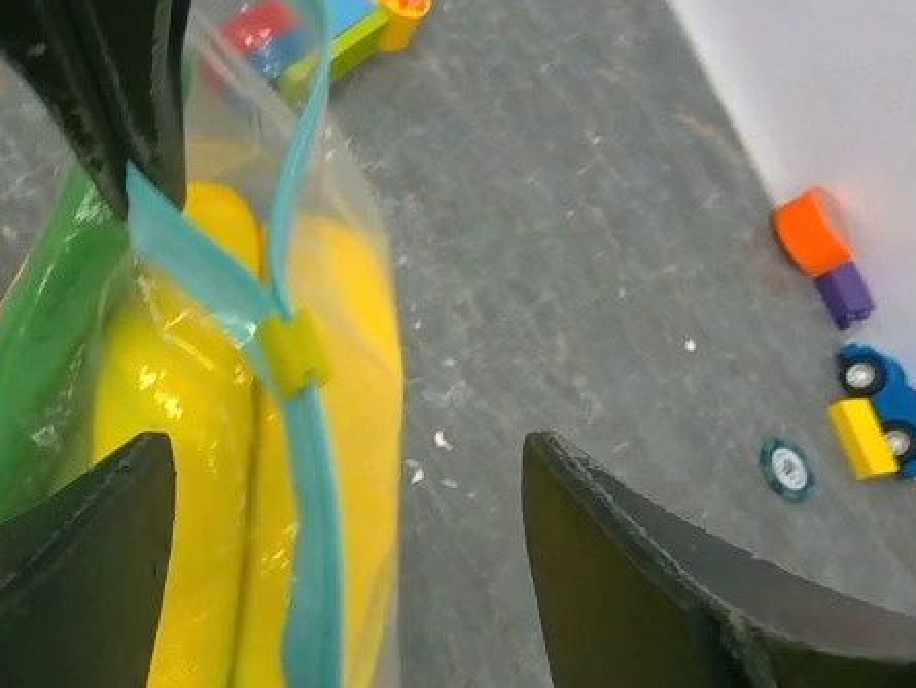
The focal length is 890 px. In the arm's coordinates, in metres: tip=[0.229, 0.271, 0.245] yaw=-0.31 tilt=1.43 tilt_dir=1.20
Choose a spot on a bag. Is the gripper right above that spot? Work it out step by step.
Bag: pixel (200, 287)
Spot straight below the gripper: (330, 463)
Offset right in the image ≈ -0.027 m
Offset up in the image ≈ 0.028 m
Image right, in the arm's axes = (cos(yaw), sin(yaw)) = (cos(-0.31), sin(-0.31)) = (0.952, -0.305)
Image up, in the arm's axes = (-sin(yaw), cos(yaw)) = (0.305, 0.952)
Move = offset right × image right + offset up × image up = -0.027 × (0.952, -0.305) + 0.028 × (0.305, 0.952) = (-0.017, 0.035) m
New position = tip + move = (0.229, 0.271) + (-0.017, 0.035) = (0.212, 0.306) m
Length of the move = √((-0.017)² + 0.035²) = 0.039 m
Lined up (within 0.02 m)? 0.039 ≥ 0.02, so no
